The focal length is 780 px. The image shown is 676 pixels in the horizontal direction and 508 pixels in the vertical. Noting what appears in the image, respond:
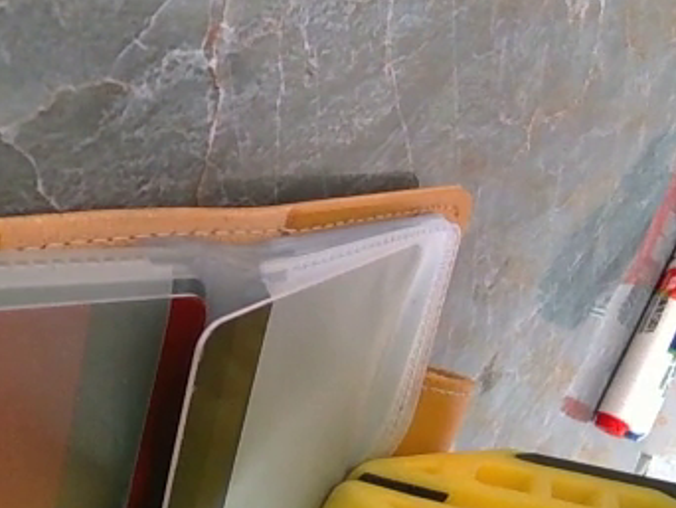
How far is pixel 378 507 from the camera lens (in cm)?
12.6

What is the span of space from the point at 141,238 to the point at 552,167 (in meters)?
0.143

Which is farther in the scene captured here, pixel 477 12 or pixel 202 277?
pixel 477 12

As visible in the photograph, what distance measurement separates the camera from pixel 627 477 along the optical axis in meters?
0.157

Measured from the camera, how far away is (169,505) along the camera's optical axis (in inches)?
3.63

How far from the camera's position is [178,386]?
88mm

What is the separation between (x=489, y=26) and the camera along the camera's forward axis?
15.0cm

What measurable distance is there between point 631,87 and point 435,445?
0.136 metres

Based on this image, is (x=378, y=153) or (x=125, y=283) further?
(x=378, y=153)

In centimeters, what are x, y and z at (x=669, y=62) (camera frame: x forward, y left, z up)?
(26.6, -10.5, 6.1)

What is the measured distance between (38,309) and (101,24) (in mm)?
30

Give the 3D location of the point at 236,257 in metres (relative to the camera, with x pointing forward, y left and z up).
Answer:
(0.089, 0.012, 0.000)

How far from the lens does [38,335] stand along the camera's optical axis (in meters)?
0.071

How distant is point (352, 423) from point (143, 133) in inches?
2.56

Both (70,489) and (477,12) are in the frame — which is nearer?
(70,489)

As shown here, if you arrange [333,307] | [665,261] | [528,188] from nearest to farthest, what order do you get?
[333,307]
[528,188]
[665,261]

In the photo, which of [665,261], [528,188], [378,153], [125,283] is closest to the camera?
[125,283]

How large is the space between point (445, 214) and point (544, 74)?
0.150ft

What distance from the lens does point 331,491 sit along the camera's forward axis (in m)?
0.133

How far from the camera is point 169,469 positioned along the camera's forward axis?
0.093 m

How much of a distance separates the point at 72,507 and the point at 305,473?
45 millimetres

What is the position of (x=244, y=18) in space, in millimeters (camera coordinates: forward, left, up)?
(94, 12, 28)

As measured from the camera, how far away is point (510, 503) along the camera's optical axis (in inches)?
5.39
